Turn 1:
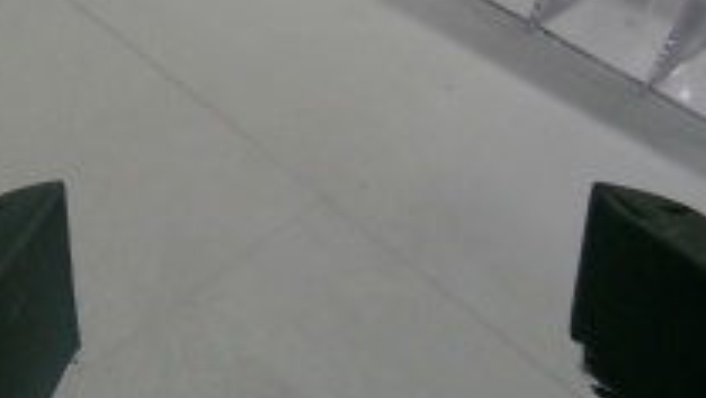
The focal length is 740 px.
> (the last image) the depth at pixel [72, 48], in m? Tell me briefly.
It's 0.227 meters away.
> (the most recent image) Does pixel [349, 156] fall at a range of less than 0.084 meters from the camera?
no
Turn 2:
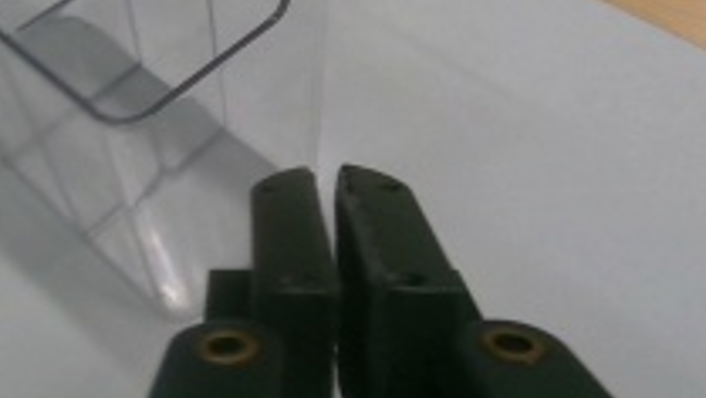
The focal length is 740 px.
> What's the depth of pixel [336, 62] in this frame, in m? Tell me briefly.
Roughly 0.257 meters from the viewpoint.
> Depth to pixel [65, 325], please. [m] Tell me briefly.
It's about 0.195 meters away.
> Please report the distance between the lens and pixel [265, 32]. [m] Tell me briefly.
It's about 0.142 meters away.
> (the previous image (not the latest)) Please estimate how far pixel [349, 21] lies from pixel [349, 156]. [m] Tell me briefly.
I get 0.063 meters.
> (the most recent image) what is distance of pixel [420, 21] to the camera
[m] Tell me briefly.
Depth: 0.271 meters.
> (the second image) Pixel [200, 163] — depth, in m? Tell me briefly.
Looks like 0.157 meters.
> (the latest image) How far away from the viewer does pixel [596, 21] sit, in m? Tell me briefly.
It's 0.276 meters away.
